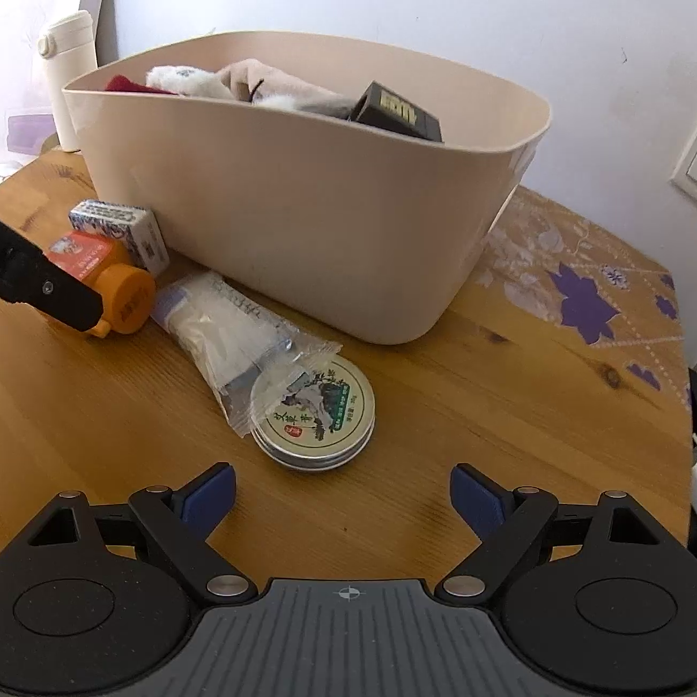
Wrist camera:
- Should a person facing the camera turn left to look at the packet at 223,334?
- no
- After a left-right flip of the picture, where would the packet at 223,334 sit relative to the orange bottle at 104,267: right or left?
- left
